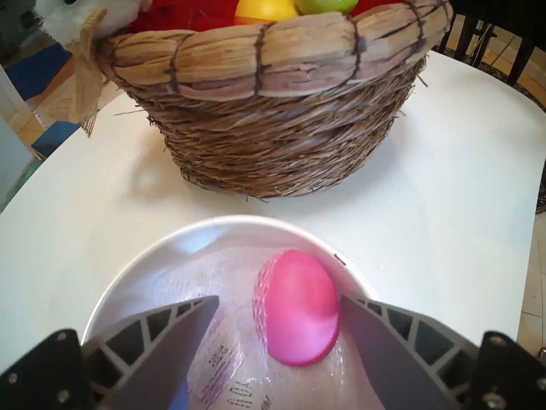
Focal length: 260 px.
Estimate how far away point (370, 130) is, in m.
0.161
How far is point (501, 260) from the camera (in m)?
0.166
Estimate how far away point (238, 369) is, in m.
0.130
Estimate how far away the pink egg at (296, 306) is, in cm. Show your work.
Physical size ≈ 5.5 cm
Opposite edges: (286, 250), (307, 366)
Apparent size = sqrt((307 - 286)^2 + (366 - 250)^2) = 118 px
Distance = focal length * physical size / apparent size = 260 * 5.5 / 118 = 12.1 cm
